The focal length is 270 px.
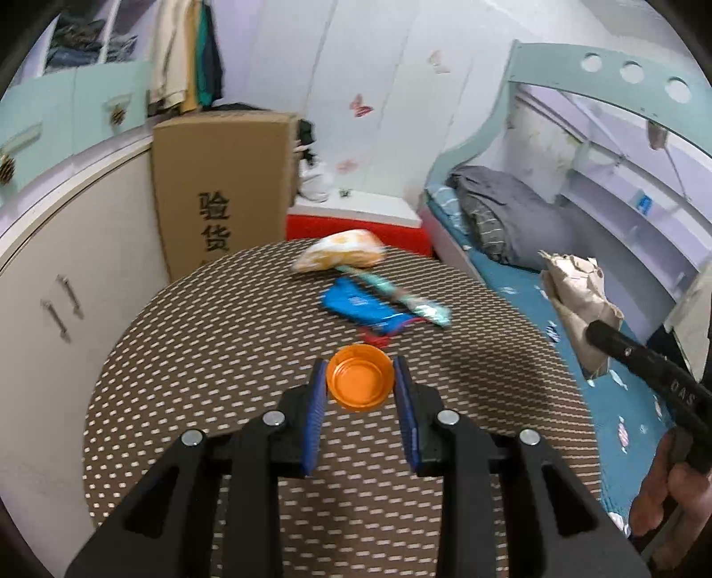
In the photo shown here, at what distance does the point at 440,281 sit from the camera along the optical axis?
39.3 cm

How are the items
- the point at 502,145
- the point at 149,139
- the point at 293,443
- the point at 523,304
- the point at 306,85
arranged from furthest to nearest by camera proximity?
the point at 502,145
the point at 306,85
the point at 523,304
the point at 149,139
the point at 293,443

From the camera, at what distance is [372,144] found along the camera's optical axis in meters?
1.342

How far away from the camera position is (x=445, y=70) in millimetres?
1053

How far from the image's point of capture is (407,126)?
1286 millimetres

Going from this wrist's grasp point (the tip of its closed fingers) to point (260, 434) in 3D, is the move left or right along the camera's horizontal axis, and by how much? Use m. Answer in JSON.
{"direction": "left", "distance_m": 0.027}

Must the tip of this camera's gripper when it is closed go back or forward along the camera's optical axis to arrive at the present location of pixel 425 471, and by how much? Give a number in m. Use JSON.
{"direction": "back", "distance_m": 0.068}

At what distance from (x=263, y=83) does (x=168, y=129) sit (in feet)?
2.470

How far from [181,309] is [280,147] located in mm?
598

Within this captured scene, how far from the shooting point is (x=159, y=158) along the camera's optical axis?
0.582 meters

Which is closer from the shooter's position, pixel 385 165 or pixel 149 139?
pixel 149 139

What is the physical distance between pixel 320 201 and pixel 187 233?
68.8cm

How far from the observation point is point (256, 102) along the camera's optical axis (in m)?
1.062

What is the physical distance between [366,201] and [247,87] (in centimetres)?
90.9

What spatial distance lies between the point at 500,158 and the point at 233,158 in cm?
159.0

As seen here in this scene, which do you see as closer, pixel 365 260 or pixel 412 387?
pixel 412 387

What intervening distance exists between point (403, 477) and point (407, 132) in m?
1.570

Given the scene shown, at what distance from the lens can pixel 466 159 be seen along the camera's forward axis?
1.418 meters

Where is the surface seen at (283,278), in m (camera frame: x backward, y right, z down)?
(-0.324, -0.091, -0.023)

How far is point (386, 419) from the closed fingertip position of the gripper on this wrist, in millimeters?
114

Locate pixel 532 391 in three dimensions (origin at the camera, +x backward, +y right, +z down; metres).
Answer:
(-0.267, 0.210, 0.114)

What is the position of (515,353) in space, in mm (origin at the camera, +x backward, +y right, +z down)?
(-312, 207, 74)

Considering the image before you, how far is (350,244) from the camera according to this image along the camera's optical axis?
32.9 cm

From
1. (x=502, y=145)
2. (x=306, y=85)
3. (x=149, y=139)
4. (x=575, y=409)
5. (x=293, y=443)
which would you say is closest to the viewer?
(x=293, y=443)

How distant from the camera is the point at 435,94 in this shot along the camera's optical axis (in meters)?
1.160

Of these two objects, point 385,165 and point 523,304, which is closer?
point 523,304

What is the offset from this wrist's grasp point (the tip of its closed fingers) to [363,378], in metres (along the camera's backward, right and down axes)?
(0.012, 0.003, 0.001)
